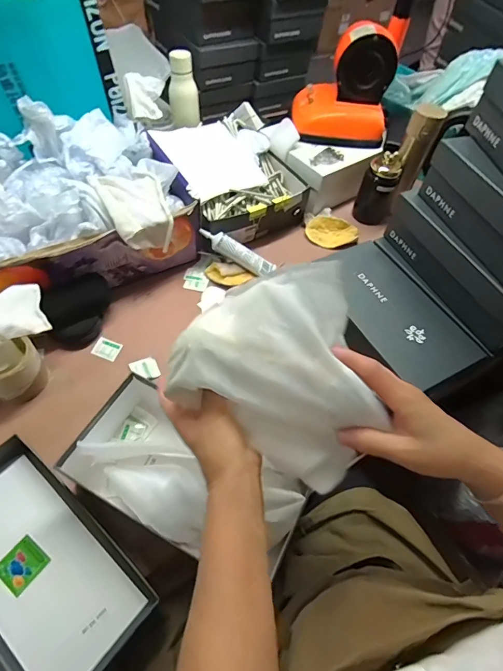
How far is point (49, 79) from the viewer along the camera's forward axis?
26.71 inches

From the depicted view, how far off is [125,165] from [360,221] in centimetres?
55.5

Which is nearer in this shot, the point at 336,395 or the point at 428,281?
the point at 336,395

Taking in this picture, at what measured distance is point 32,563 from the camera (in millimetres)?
483

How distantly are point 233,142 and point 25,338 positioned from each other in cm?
63.1

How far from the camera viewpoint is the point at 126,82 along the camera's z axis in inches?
32.26

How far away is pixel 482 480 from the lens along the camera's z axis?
32.3 centimetres

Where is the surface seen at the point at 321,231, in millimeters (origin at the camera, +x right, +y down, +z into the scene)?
(158, -236, 856)

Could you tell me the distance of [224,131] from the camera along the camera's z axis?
2.969ft

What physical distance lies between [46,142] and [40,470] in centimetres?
55.7

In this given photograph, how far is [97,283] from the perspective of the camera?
0.674 metres

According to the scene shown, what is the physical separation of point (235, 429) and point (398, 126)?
97.7cm

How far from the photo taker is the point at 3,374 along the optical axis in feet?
1.784

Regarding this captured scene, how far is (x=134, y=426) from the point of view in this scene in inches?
23.17

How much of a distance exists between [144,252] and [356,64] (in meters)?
0.591

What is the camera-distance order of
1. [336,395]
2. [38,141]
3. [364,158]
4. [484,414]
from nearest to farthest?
[336,395] → [38,141] → [484,414] → [364,158]

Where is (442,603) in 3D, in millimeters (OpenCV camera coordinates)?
(145, 204, 288)

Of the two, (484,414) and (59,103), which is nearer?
(59,103)

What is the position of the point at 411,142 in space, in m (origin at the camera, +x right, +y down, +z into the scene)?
(0.335, -0.404, 0.793)

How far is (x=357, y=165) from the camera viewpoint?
0.898 metres

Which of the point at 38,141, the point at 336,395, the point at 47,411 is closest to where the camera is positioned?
the point at 336,395

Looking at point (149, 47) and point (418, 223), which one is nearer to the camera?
point (418, 223)

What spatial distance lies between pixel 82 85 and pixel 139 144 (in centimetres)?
13.4
